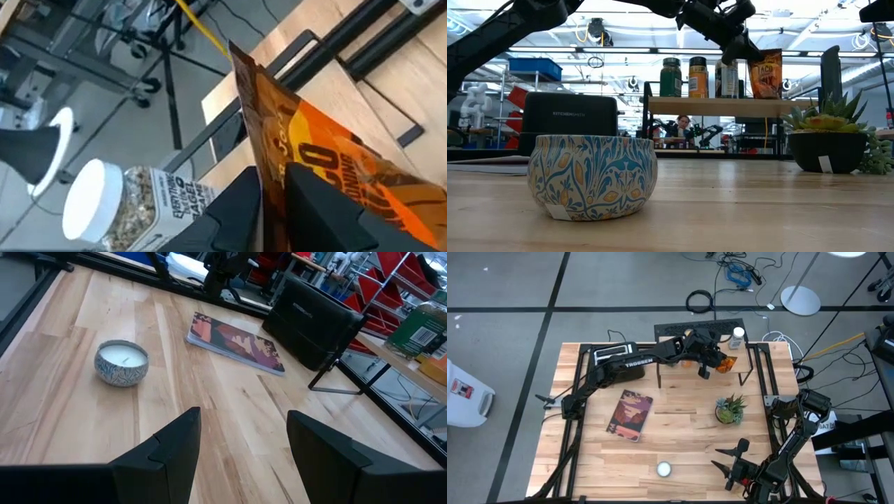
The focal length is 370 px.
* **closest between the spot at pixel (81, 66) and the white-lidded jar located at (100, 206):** white-lidded jar located at (100, 206)
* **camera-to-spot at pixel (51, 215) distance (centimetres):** 302
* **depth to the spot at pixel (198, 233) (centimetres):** 6
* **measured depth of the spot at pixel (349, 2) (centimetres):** 44
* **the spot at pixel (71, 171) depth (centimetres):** 325
